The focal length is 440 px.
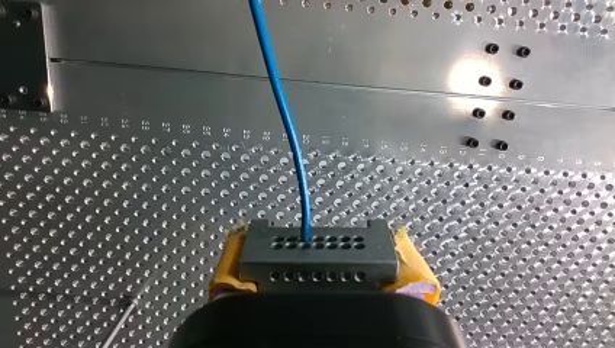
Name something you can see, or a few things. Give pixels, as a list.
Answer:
- cable (286, 109)
- dark grey connector block (319, 263)

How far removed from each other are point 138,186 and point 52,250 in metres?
0.125

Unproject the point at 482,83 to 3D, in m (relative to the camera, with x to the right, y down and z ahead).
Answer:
(0.165, -0.099, 0.419)

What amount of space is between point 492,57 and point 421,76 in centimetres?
6.8

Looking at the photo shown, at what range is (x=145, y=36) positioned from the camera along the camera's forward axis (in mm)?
408

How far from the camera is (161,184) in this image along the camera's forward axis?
453 mm

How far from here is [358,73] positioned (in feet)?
1.376

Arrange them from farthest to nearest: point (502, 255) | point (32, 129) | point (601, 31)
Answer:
point (502, 255) → point (32, 129) → point (601, 31)

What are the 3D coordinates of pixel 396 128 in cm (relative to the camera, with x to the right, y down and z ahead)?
(8.7, -5.8, 43.6)

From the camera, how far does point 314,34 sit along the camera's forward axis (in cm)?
40.8

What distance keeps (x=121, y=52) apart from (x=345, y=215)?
0.892ft

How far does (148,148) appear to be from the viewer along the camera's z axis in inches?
17.42

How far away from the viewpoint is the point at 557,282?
1.611 ft

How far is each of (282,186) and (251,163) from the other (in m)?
0.040

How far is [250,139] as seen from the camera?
43.9cm

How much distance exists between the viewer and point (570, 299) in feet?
1.635

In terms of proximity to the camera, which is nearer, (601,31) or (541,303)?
(601,31)

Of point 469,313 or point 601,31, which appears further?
point 469,313
